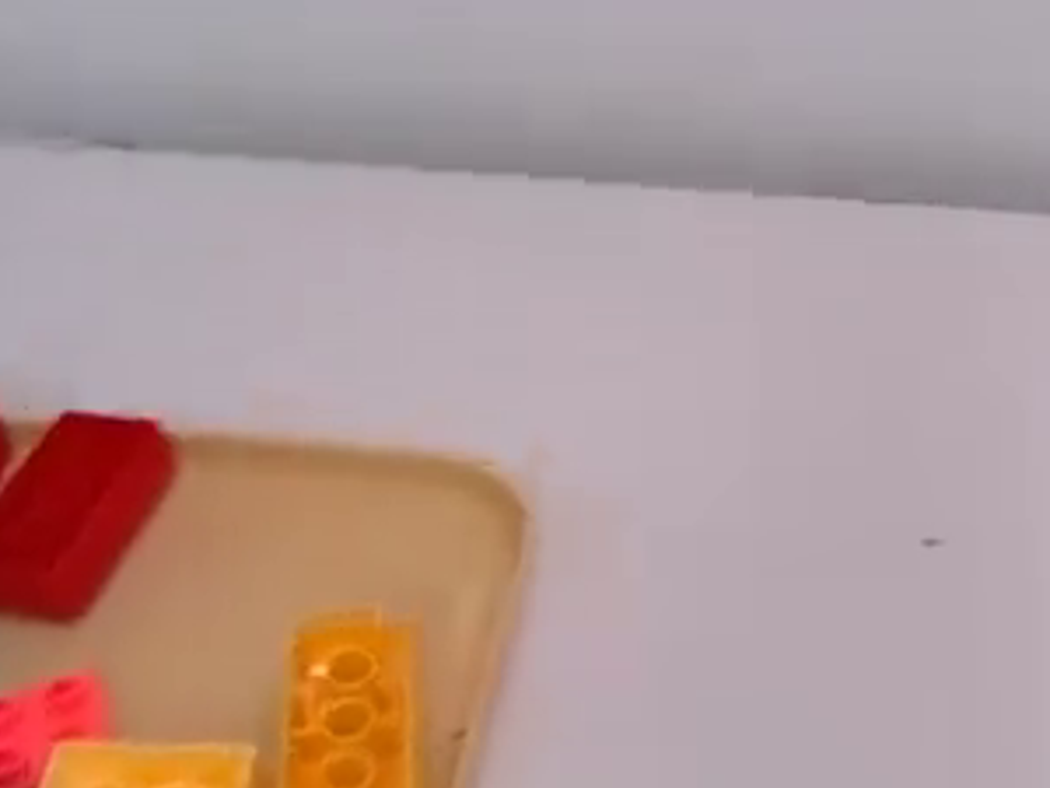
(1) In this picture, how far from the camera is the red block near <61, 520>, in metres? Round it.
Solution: Approximately 0.38 metres.
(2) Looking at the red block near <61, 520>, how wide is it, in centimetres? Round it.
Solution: Approximately 4 centimetres.
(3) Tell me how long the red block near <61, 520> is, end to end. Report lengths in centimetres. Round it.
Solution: Approximately 7 centimetres.
